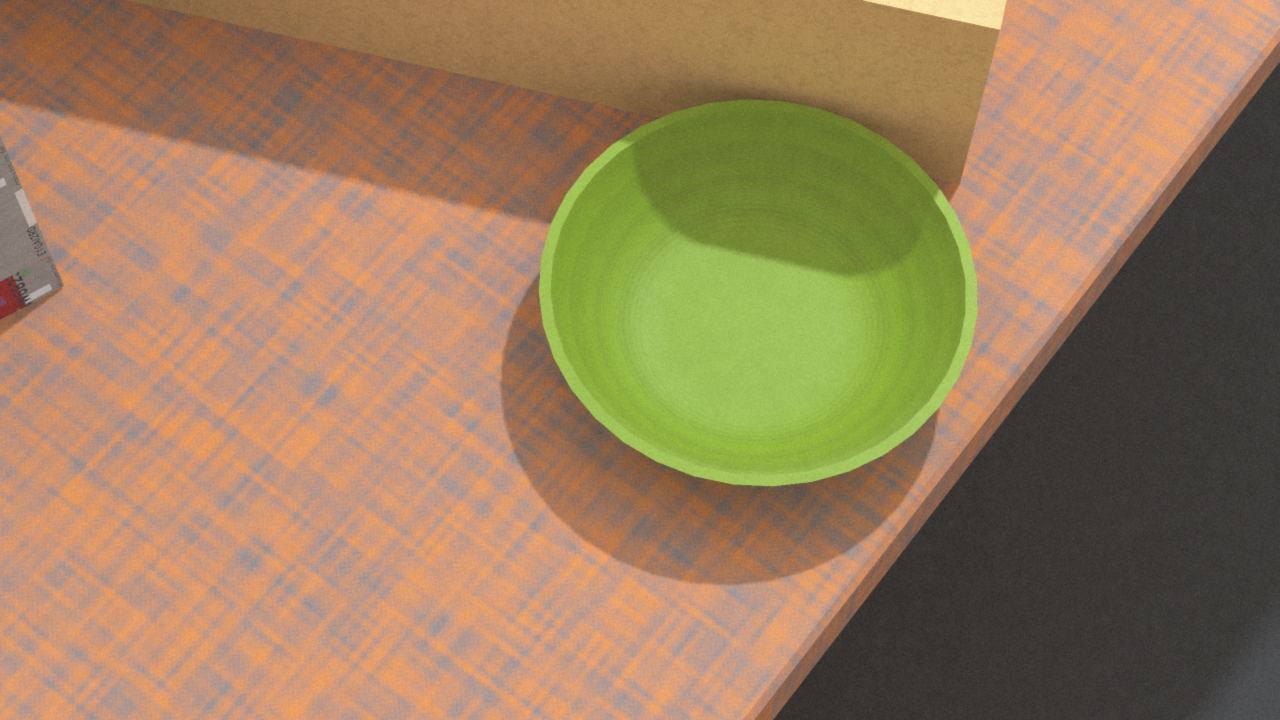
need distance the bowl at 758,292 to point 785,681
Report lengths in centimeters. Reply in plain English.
~10.7 cm

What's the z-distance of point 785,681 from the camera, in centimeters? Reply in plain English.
60.1 cm from the camera.

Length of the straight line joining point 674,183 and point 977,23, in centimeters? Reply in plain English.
The distance is about 9.7 cm.

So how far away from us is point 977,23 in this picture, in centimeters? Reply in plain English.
Point 977,23 sits about 59.6 cm away.

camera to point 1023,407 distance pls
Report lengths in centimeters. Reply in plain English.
It's 147.7 cm away.

